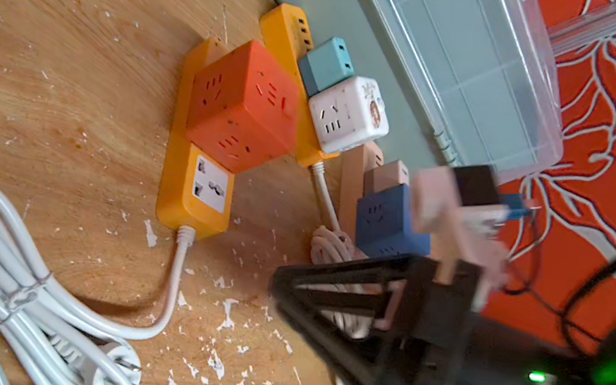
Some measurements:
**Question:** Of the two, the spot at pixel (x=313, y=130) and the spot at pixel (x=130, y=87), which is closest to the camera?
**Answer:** The spot at pixel (x=130, y=87)

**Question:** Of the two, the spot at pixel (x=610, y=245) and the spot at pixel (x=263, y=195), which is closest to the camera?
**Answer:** The spot at pixel (x=263, y=195)

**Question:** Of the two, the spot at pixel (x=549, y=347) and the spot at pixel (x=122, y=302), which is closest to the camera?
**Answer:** The spot at pixel (x=549, y=347)

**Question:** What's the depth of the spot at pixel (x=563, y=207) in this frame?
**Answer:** 0.837 m

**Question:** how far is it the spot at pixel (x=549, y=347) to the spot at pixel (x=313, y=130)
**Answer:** 0.306 m

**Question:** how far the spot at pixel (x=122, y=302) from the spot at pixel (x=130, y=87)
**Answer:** 0.151 m

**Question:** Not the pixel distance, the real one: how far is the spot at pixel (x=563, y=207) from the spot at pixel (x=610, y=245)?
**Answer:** 0.086 m

